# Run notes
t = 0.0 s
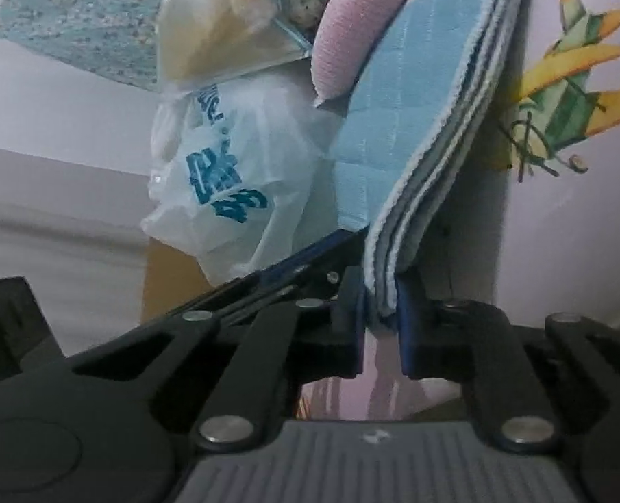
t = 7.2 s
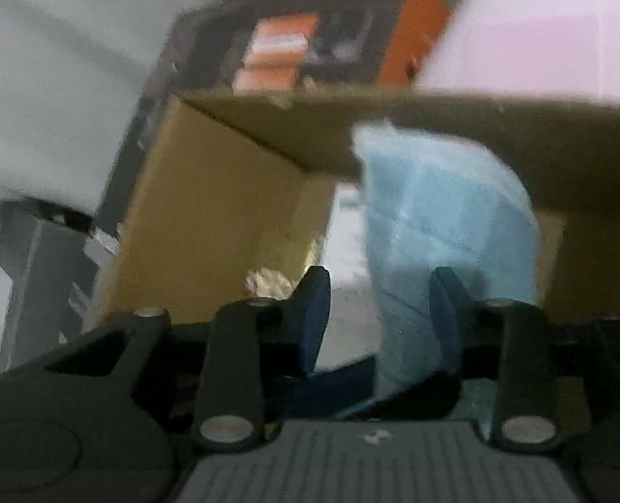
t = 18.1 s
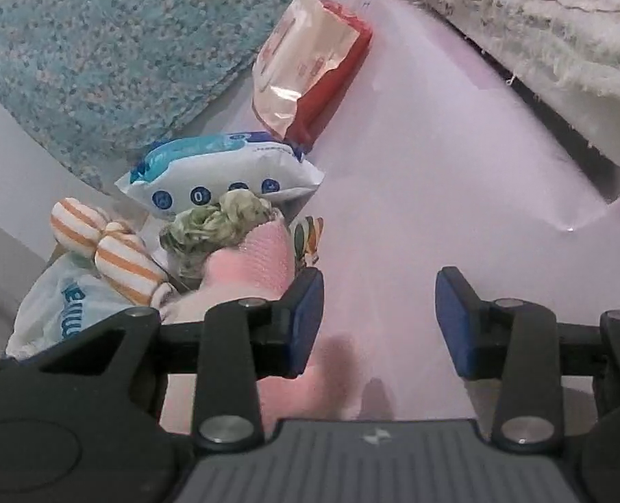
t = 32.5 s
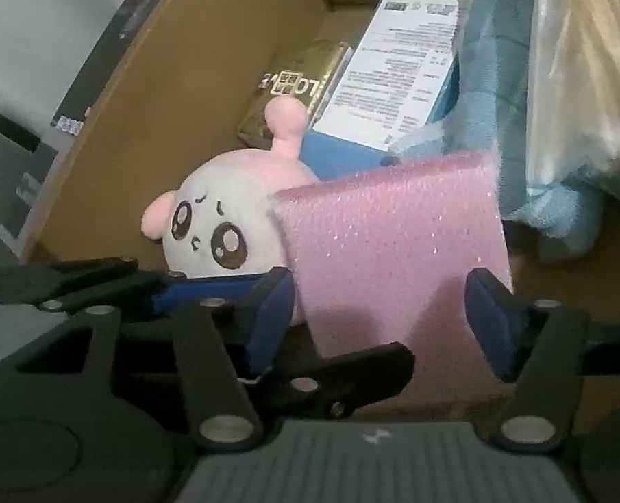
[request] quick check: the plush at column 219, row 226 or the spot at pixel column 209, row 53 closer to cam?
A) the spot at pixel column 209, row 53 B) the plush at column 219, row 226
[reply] B) the plush at column 219, row 226
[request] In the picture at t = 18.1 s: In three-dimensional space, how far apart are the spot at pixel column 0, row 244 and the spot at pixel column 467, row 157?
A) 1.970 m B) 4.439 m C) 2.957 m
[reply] A) 1.970 m
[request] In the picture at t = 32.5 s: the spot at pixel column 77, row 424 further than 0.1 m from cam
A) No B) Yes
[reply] A) No
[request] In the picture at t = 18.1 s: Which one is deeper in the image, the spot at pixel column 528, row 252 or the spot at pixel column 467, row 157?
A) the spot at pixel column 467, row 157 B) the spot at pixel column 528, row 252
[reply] A) the spot at pixel column 467, row 157
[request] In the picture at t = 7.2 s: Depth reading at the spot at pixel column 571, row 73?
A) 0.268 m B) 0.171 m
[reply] A) 0.268 m
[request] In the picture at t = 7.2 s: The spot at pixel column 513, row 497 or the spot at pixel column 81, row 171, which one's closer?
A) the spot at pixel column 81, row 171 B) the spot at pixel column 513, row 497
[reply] B) the spot at pixel column 513, row 497
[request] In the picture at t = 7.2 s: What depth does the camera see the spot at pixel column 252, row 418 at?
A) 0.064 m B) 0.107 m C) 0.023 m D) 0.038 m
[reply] A) 0.064 m
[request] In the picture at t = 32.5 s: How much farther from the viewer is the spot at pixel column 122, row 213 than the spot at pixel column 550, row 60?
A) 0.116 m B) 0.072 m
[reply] A) 0.116 m
